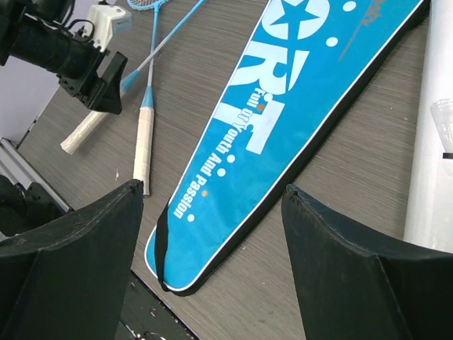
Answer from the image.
Question: If the box drawn around the white racket handle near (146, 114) is expanded until it covers the white shuttlecock too, which vertical edge of the box stays where it was, the right or left one?
Answer: left

Question: If this photo were printed as a transparency, would the white racket handle appear on the right or left when viewed face-up?
Answer: left

Question: If a depth cutoff kept only the closer of the white racket handle and the white shuttlecock, would the white racket handle be kept?
Answer: no

Question: Where should a text box go to avoid covering the white shuttlecock, left or right?
Answer: left

Question: First claim: the white racket handle is closer to the camera than the white shuttlecock. Second claim: the white shuttlecock is closer to the camera than the white racket handle. Which should be accepted, the first claim or the second claim?
Answer: the second claim

